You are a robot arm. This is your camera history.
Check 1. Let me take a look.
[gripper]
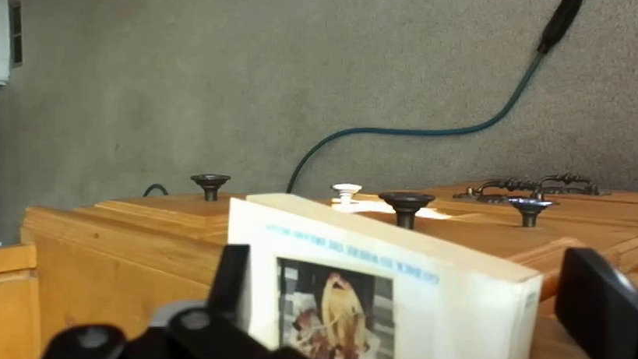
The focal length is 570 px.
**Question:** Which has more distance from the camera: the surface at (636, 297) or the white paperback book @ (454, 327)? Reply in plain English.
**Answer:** Depth comparison of the white paperback book @ (454, 327) and the surface at (636, 297): the farther is the white paperback book @ (454, 327).

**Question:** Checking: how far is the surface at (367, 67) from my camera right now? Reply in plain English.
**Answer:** The camera sees the surface at (367, 67) at a depth of 1157 mm.

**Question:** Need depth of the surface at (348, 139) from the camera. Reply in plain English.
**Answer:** The surface at (348, 139) sits 1201 mm from the camera.

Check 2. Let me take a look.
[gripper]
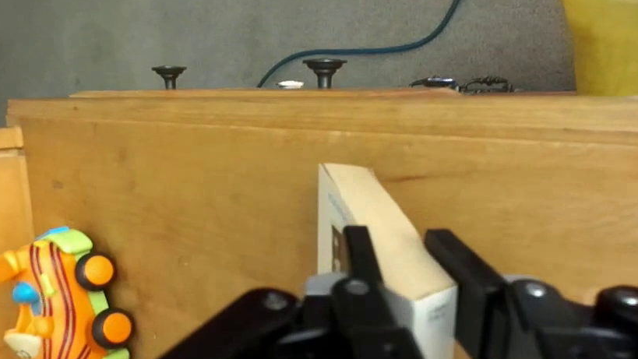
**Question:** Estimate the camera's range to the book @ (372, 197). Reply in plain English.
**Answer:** Seen from the camera, the book @ (372, 197) lies at a depth of 211 mm.

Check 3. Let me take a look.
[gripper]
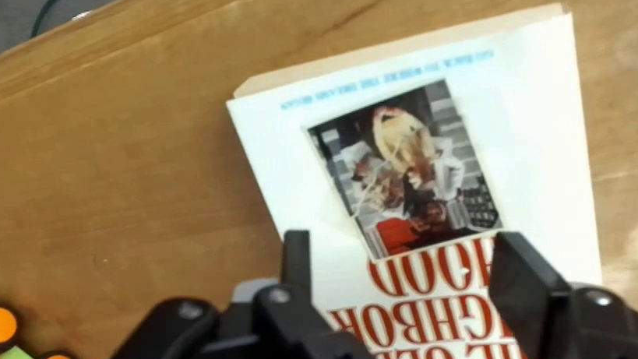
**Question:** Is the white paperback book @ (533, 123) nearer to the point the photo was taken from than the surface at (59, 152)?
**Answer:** yes

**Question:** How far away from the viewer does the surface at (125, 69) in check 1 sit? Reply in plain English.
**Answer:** The depth at the surface at (125, 69) in check 1 is 1901 mm.

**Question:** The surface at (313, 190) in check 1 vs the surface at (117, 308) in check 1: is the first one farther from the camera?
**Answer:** yes

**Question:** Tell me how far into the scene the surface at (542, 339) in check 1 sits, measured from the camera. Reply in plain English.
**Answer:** In camera coordinates, the surface at (542, 339) in check 1 has a depth of 162 mm.

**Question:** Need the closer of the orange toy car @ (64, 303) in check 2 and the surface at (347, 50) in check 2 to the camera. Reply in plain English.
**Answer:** For the orange toy car @ (64, 303) in check 2 versus the surface at (347, 50) in check 2, closer to the camera is the orange toy car @ (64, 303) in check 2.

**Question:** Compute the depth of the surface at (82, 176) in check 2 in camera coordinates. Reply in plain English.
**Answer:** Relative to the camera, the surface at (82, 176) in check 2 sits at a depth of 430 mm.

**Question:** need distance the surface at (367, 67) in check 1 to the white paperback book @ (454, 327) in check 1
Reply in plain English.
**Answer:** The vector from the surface at (367, 67) in check 1 to the white paperback book @ (454, 327) in check 1 has a length of 1043 mm.

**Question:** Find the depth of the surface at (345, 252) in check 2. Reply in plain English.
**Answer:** Measured from the camera, the surface at (345, 252) in check 2 is 153 mm away.

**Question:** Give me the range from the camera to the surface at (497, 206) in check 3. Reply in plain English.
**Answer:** Along the camera's viewing axis, the surface at (497, 206) in check 3 is 185 mm out.

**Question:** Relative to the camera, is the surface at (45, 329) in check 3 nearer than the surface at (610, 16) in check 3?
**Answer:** no

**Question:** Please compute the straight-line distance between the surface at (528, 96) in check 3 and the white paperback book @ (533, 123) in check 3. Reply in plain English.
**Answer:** Measured in 3D, the distance from the surface at (528, 96) in check 3 to the white paperback book @ (533, 123) in check 3 is 9 mm.

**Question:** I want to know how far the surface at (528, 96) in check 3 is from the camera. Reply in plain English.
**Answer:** The surface at (528, 96) in check 3 has a depth from the camera of 171 mm.

